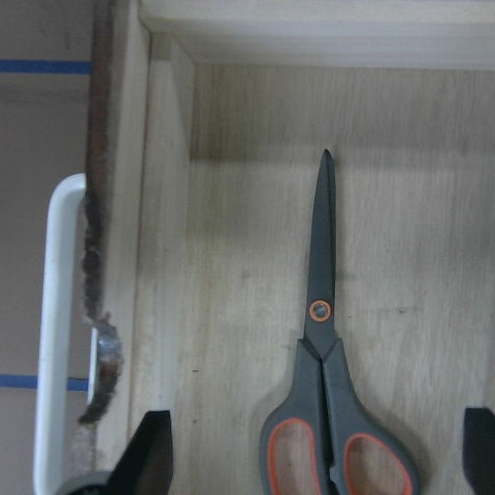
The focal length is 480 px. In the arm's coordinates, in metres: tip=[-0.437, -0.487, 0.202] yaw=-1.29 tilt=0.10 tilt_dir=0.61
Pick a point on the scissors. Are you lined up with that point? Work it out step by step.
Scissors: at (321, 404)
Where the gripper would land: (307, 361)
Offset right in the image ≈ 0.007 m
Offset up in the image ≈ -0.022 m
Image right, in the arm's axes = (cos(yaw), sin(yaw)) = (cos(-1.29), sin(-1.29)) = (0.277, -0.961)
Image up, in the arm's axes = (-sin(yaw), cos(yaw)) = (0.961, 0.277)
Move = offset right × image right + offset up × image up = 0.007 × (0.277, -0.961) + (-0.022) × (0.961, 0.277) = (-0.019, -0.013) m
New position = tip + move = (-0.437, -0.487) + (-0.019, -0.013) = (-0.456, -0.500) m
Distance to move = √((-0.019)² + (-0.013)²) = 0.023 m
Lined up (within 0.02 m)? 0.023 ≥ 0.02, so no
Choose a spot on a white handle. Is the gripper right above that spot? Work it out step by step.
White handle: at (69, 193)
Where the gripper would land: (307, 361)
Offset right in the image ≈ -0.112 m
Offset up in the image ≈ 0.084 m
Image right, in the arm's axes = (cos(yaw), sin(yaw)) = (cos(-1.29), sin(-1.29)) = (0.277, -0.961)
Image up, in the arm's axes = (-sin(yaw), cos(yaw)) = (0.961, 0.277)
Move = offset right × image right + offset up × image up = -0.112 × (0.277, -0.961) + 0.084 × (0.961, 0.277) = (0.050, 0.131) m
New position = tip + move = (-0.437, -0.487) + (0.050, 0.131) = (-0.387, -0.356) m
Distance to move = √(0.050² + 0.131²) = 0.140 m
Lined up (within 0.02 m)? 0.140 ≥ 0.02, so no
